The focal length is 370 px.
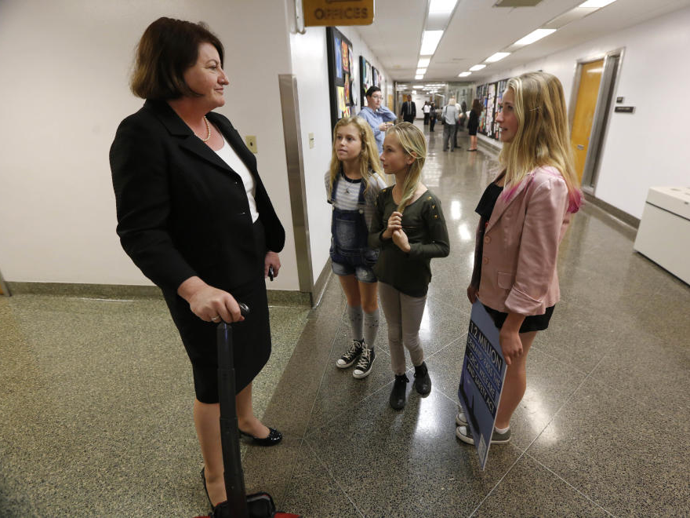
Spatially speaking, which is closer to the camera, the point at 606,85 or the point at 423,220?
the point at 423,220

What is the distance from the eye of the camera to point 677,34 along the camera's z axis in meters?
4.18

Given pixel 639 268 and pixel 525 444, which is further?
pixel 639 268

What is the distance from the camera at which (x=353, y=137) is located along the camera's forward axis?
5.84 ft

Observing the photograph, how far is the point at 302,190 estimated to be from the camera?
270 cm

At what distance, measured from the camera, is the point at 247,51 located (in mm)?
2412

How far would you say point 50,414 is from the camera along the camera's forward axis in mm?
2017

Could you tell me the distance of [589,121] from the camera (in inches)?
248

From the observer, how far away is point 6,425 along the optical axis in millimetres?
1949

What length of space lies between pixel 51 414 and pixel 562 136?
2.71 metres

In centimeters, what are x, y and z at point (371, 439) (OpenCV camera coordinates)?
(13, 86, 178)

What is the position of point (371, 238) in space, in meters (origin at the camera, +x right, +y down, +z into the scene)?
(0.13, -0.09, 1.75)

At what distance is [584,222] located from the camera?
498 cm

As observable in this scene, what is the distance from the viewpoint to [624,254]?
390 centimetres

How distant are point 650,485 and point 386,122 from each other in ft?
14.6

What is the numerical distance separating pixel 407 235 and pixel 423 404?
0.95m

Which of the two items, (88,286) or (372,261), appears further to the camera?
(88,286)

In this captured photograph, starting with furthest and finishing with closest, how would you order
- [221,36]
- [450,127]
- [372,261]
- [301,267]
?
[450,127]
[301,267]
[221,36]
[372,261]

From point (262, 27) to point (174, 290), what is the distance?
1.98 meters

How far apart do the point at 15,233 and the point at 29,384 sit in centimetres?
163

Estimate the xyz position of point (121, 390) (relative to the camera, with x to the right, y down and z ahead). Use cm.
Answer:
(-129, 76, 217)

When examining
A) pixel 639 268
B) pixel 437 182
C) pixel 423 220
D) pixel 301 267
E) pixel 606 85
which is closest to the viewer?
pixel 423 220

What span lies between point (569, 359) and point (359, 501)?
1617mm
